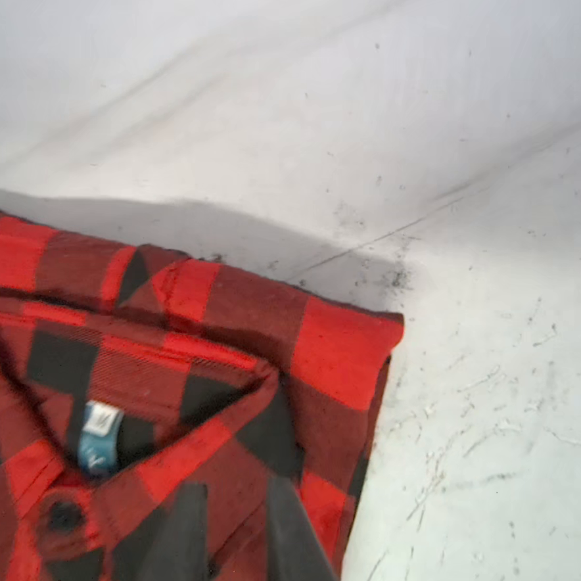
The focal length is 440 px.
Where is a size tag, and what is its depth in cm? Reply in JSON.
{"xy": [103, 417], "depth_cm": 18.2}
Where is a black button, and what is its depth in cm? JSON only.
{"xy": [64, 513], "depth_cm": 17.8}
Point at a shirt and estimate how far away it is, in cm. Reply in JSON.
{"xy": [81, 335], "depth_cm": 19.1}
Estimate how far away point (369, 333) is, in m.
0.17
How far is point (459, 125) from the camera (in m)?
0.21
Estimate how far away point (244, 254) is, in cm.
22.4
